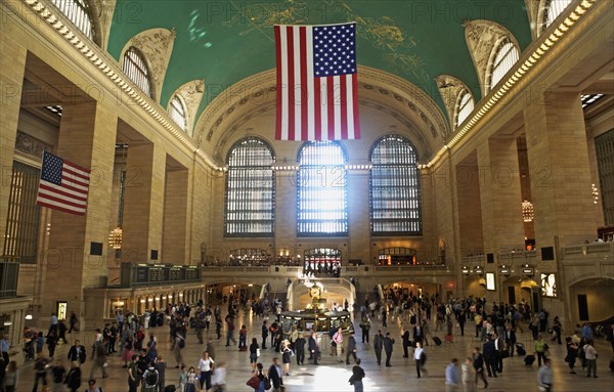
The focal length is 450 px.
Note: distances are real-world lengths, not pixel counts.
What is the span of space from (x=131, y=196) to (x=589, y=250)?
23.7 m

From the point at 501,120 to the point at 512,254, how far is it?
7369 millimetres

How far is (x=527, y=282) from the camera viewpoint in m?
24.3

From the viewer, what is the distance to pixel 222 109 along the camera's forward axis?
37.8m

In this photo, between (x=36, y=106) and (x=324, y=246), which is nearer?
(x=36, y=106)

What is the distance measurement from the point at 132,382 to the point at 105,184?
49.7 feet

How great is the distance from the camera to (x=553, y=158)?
1945cm

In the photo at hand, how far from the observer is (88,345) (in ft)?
52.6

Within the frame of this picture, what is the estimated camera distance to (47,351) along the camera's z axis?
1480 centimetres

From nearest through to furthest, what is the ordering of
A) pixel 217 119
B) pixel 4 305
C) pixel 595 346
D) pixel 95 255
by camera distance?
1. pixel 4 305
2. pixel 595 346
3. pixel 95 255
4. pixel 217 119

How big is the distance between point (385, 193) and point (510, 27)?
74.9 ft

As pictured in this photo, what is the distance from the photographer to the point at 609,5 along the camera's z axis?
49.1 ft

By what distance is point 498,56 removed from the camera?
2544 centimetres

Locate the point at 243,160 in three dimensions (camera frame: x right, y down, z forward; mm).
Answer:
(-6362, -3563, 44375)

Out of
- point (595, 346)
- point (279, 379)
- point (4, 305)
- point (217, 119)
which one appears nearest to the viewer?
point (279, 379)

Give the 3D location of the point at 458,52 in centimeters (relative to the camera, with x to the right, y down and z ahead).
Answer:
(943, -889, 2767)

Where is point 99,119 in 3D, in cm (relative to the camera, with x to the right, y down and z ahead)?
(-992, -367, 2134)

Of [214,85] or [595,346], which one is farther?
[214,85]

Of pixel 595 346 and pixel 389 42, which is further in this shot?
pixel 389 42

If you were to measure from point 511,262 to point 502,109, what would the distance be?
833 cm

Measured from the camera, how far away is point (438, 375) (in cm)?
1170

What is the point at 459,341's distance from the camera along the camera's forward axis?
680 inches

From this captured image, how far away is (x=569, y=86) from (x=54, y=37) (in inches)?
846
